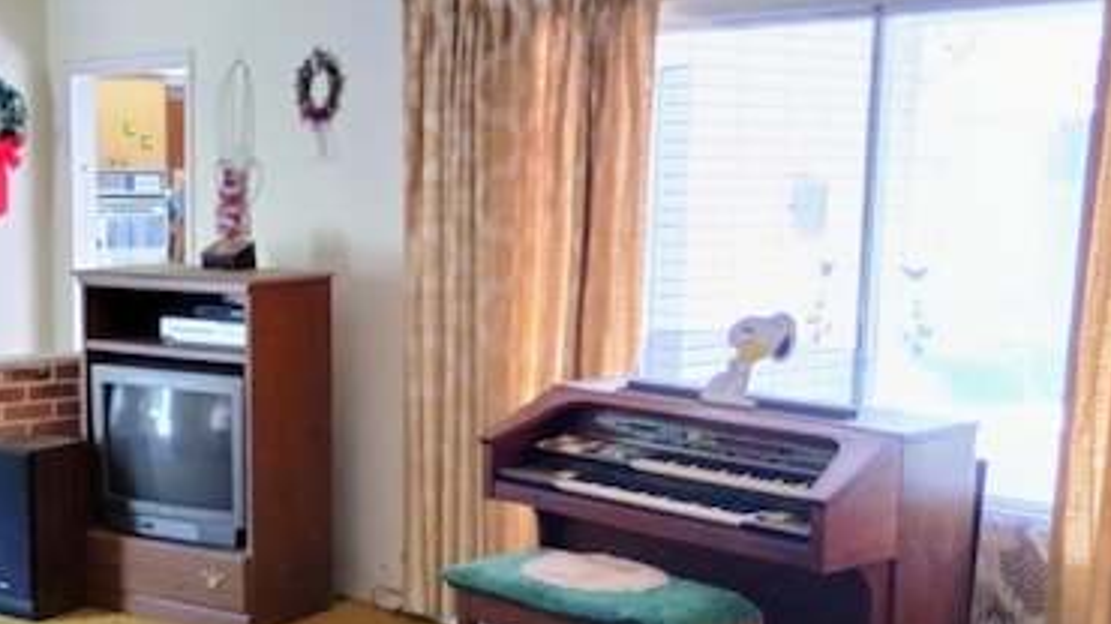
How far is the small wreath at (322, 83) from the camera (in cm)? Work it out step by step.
Edge pixels: (328, 50), (308, 125)
True span ≈ 25.7 cm
Apparent span = √((328 − 308)² + (125 − 50)²) = 78 px
Focal length ≈ 1660 px
Depth = focal length × true span ÷ apparent span = 1660 × 25.7 ÷ 78 = 546.9 cm
